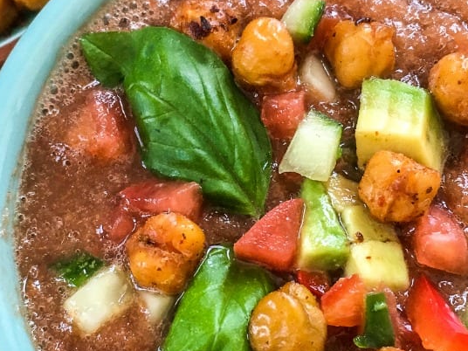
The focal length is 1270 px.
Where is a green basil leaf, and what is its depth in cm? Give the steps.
Position in the image: (189, 114)
Opposite edges: (115, 32), (264, 202)
Apparent size = sqrt((264 - 115)^2 + (202 - 32)^2) = 226 px
Actual size: about 2.8 cm
Distance = focal length * actual size / apparent size = 1270 * 2.8 / 226 = 15.7 cm
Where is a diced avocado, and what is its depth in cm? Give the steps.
Position in the image: (399, 123)
Opposite edges: (361, 97), (445, 154)
Apparent size = sqrt((445 - 361)^2 + (154 - 97)^2) = 102 px
Actual size: about 1.2 cm
Distance = focal length * actual size / apparent size = 1270 * 1.2 / 102 = 14.9 cm
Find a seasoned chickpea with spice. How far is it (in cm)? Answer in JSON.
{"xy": [165, 251], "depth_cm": 14.8}
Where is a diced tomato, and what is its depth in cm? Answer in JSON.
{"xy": [437, 321], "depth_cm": 14.4}
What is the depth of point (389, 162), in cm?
14.8
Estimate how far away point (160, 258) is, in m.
0.147
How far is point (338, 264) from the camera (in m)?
0.148
